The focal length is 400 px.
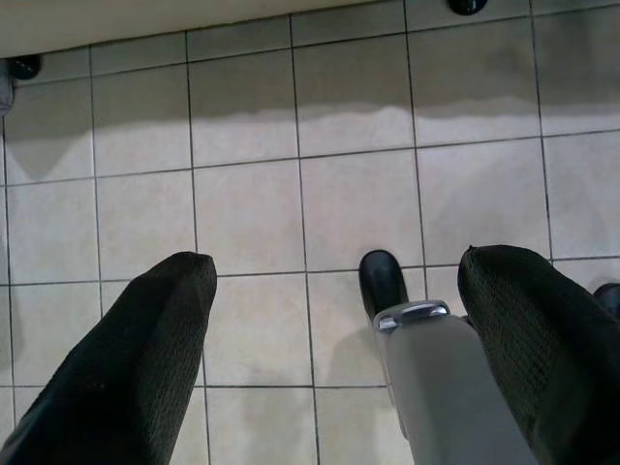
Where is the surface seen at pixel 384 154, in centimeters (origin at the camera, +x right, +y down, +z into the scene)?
(11.7, -12.9, 63.3)

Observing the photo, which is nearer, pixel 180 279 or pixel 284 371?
pixel 180 279

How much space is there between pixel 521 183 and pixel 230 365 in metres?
0.573

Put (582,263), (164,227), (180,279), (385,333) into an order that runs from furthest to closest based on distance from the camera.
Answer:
1. (164,227)
2. (582,263)
3. (385,333)
4. (180,279)

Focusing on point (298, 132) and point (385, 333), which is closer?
point (385, 333)

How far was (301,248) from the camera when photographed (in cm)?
66.2

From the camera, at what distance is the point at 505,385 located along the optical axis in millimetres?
79

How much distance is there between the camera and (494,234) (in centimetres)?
61.3

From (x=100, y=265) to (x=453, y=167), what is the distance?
0.648 m

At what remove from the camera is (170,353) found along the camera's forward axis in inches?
2.74

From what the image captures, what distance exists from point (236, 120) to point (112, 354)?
0.654 metres

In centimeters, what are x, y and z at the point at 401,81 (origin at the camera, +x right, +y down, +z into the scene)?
(14.4, -24.6, 62.5)

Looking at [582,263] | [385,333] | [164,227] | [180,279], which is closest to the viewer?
[180,279]

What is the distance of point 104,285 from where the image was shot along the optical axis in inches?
28.31

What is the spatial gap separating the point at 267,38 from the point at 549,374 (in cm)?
69.4

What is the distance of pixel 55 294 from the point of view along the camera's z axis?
0.738 metres

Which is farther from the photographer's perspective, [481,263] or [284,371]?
[284,371]

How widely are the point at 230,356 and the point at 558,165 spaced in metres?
0.625

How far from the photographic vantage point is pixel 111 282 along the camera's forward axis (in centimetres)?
71.7

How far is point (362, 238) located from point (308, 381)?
0.260 m

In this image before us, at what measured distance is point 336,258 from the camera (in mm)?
654

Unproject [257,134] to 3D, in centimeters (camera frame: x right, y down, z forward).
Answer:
(-9.4, -17.0, 66.5)

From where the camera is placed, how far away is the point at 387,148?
63.3cm
